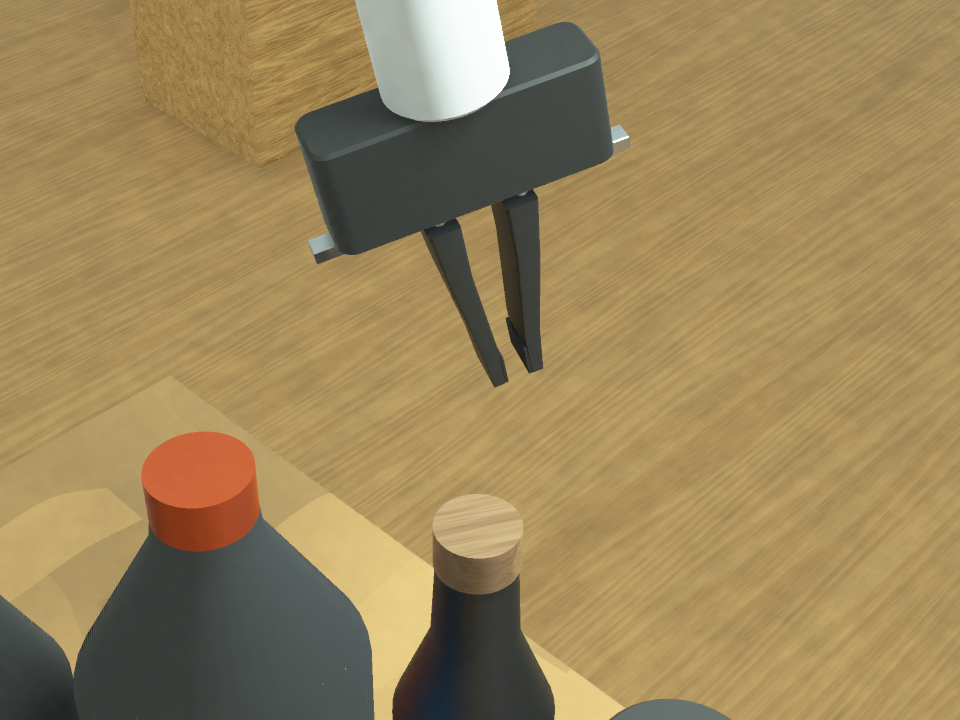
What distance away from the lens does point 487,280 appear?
2.338m

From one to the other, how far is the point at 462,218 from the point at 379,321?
0.301 metres

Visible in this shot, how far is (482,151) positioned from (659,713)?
226mm

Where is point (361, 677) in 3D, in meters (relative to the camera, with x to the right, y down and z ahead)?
(-0.035, 0.093, 0.449)

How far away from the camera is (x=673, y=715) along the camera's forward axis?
0.592 m

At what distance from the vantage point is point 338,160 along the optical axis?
548 millimetres

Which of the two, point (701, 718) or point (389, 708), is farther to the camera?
point (389, 708)

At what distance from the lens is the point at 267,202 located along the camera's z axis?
249.5cm

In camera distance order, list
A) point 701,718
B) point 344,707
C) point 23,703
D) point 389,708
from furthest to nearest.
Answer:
point 389,708 > point 701,718 > point 23,703 > point 344,707

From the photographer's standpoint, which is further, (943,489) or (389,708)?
(943,489)

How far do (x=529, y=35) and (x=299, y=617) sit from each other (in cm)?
25.4

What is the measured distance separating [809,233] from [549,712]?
1.991 metres

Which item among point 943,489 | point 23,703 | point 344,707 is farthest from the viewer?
point 943,489

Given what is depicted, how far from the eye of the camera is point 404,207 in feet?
1.874

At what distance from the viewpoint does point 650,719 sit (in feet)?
1.938

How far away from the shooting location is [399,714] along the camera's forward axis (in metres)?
0.553

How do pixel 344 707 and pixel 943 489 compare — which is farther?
pixel 943 489

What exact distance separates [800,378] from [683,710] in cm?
162.1

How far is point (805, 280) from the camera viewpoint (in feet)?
7.720

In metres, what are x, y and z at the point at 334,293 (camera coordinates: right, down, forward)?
(-0.219, -0.100, 2.305)

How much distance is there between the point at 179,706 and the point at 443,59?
0.775 feet

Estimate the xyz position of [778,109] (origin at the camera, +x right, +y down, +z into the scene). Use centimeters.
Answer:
(53.8, -45.2, 276.3)

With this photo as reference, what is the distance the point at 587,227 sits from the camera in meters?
2.456
